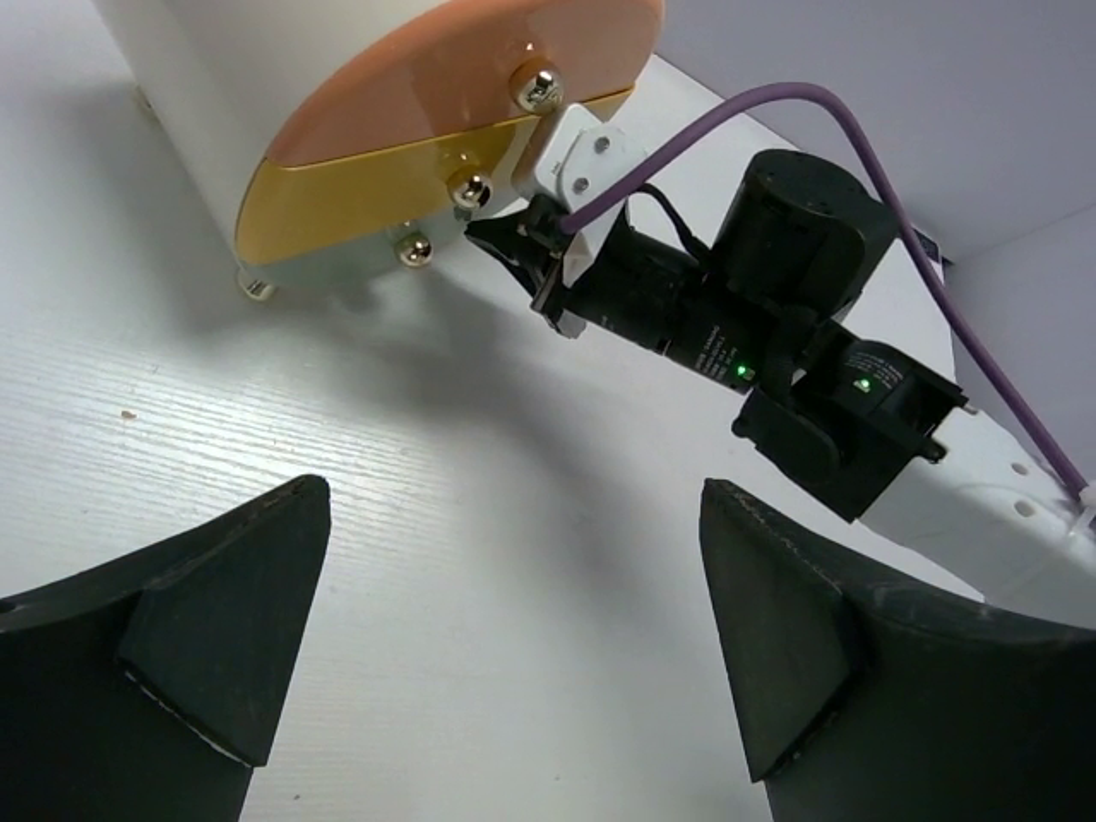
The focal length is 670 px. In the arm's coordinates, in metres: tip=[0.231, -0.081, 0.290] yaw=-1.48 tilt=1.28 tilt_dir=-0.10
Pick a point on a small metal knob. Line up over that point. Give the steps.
Small metal knob: pixel (538, 89)
Where the gripper would land: (255, 586)
Gap right in the image ≈ 0.040 m
Gap up in the image ≈ 0.182 m
Image right, in the arm's axes = (cos(yaw), sin(yaw)) = (cos(-1.48), sin(-1.48)) = (0.091, -0.996)
Image up, in the arm's axes = (-sin(yaw), cos(yaw)) = (0.996, 0.091)
Move = gap right × image right + gap up × image up = 0.040 × (0.091, -0.996) + 0.182 × (0.996, 0.091) = (0.185, -0.023) m
Goal = tip + move = (0.231, -0.081) + (0.185, -0.023) = (0.416, -0.104) m
Length of the move = √(0.185² + (-0.023)²) = 0.186 m
Lined up before the move (within 0.02 m)? 0.186 ≥ 0.02, so no
